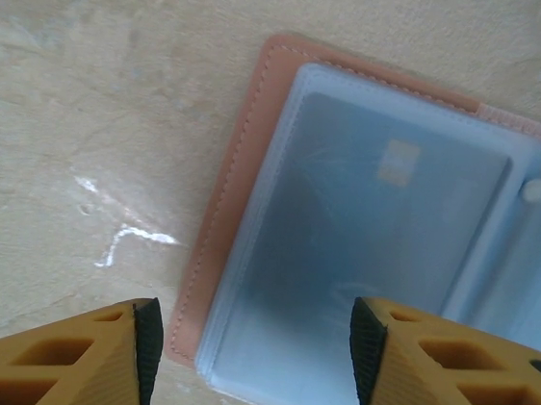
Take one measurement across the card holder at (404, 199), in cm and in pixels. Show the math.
Real size ≈ 8.1 cm
Edges: (244, 216), (527, 317)
Size in the image = √((527 - 244)² + (317 - 216)²) = 300 px
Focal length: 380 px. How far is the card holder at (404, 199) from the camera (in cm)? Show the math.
Distance = focal length · real size / size in the image = 380 · 8.1 / 300 = 10.3 cm
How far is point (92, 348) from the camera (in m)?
0.067
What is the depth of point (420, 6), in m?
0.098
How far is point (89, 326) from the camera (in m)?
0.075
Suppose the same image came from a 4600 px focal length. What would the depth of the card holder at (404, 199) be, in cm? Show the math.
Distance = focal length · real size / size in the image = 4600 · 8.1 / 300 = 124.2 cm
